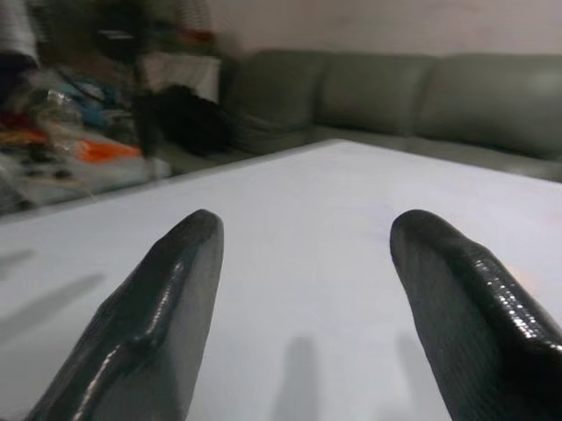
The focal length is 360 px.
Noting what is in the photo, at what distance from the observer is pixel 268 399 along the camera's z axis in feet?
0.580

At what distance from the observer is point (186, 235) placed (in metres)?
0.080

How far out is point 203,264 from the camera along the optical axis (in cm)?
7.8

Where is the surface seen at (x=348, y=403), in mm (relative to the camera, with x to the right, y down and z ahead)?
(33, 98, 177)

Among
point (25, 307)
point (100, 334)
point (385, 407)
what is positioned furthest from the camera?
point (25, 307)

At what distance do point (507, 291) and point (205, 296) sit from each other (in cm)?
6.0

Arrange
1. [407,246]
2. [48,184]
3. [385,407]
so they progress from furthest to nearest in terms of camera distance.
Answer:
1. [48,184]
2. [385,407]
3. [407,246]

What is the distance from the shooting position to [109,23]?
853 mm

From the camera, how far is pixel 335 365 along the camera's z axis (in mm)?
200

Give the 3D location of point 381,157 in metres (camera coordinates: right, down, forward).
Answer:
(0.219, -0.106, 0.779)

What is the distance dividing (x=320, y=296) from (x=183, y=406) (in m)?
0.194

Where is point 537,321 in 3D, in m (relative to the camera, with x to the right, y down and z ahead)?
(0.042, 0.019, 0.059)

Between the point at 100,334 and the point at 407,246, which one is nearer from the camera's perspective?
the point at 100,334

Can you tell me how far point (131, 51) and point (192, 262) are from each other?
95.8 centimetres

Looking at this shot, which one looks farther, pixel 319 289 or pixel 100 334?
pixel 319 289

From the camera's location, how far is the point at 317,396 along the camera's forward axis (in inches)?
7.12

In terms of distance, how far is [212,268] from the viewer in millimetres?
90

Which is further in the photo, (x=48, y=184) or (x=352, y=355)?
(x=48, y=184)

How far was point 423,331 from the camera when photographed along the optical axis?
3.26 inches

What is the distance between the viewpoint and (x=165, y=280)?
0.065 meters

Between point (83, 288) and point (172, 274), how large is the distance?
0.728 feet
